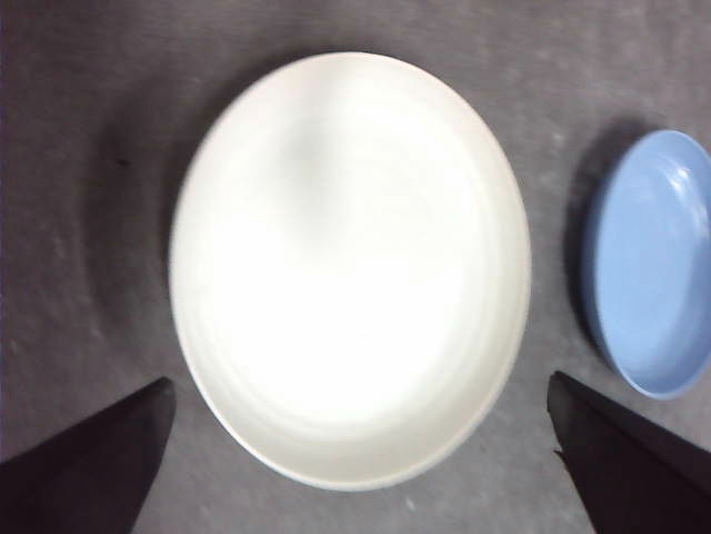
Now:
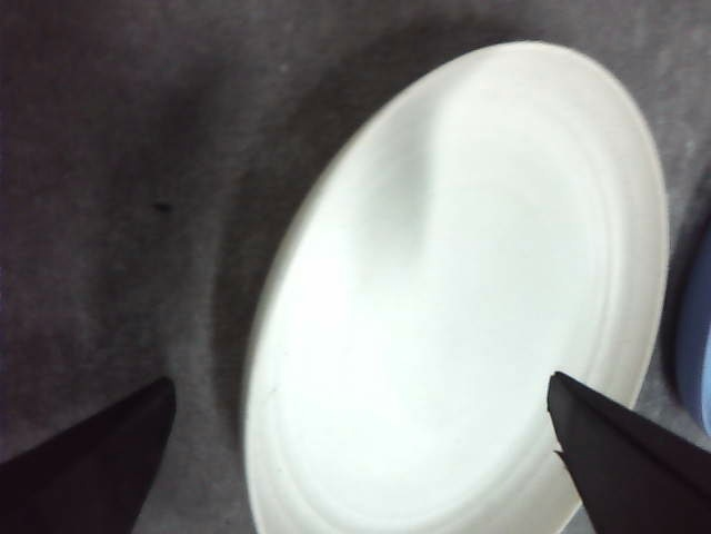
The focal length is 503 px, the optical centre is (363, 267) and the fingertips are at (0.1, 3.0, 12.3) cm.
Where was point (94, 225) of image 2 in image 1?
[81, 171]
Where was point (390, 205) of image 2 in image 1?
[298, 167]
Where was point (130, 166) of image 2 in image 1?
[102, 137]
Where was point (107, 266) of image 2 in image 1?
[89, 197]
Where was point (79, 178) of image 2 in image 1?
[72, 143]
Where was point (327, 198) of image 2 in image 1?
[238, 146]
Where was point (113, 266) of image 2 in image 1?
[92, 197]
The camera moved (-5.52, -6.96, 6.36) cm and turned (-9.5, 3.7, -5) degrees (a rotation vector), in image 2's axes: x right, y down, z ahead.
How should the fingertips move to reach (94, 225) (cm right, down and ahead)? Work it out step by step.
Same point in image 1: (81, 171)
Lens distortion: small
Without the rotation = (81, 171) rotated by (9.5, -3.7, 5) degrees = (34, 46)
Parallax in y = 46 - 225 = -179 px
Pixels from centre = 46 - 267 = -221 px
Depth = (focal length * move down - pixels from centre * move ahead) / parallax = (503 * (-6.96) - (-221) * 6.36) / (-179) = (-3500.88 - (-1405.56)) / (-179) = -2095.32 / (-179) = 11.7 cm
Right of the camera = (x - centre x) * depth / focal length = (94 - 363) * 11.7 / 503 = -6.3 cm
Down from the camera = (y - centre y) * depth / focal length = (225 - 267) * 11.7 / 503 = -1.0 cm
Offset = (right, down, depth) - fingertips = (-6.3, -1.0, 11.7) - (0.1, 3.0, 12.3) = (-6.4, -4.0, -0.6) cm
Between the fingers? no
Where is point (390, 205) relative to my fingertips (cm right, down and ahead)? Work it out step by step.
Same point in image 1: (298, 167)
Lens distortion: small
Without the rotation = (298, 167) rotated by (9.5, -3.7, 5) degrees = (274, 68)
Parallax in y = 68 - 205 = -137 px
Pixels from centre = 68 - 267 = -199 px
Depth = (focal length * move down - pixels from centre * move ahead) / parallax = (503 * (-6.96) - (-199) * 6.36) / (-137) = (-3500.88 - (-1265.64)) / (-137) = -2235.24 / (-137) = 16.3 cm
Right of the camera = (x - centre x) * depth / focal length = (390 - 363) * 16.3 / 503 = 0.9 cm
Down from the camera = (y - centre y) * depth / focal length = (205 - 267) * 16.3 / 503 = -2.0 cm
Offset = (right, down, depth) - fingertips = (0.9, -2.0, 16.3) - (0.1, 3.0, 12.3) = (0.8, -5.0, 4.0) cm
Between the fingers? no
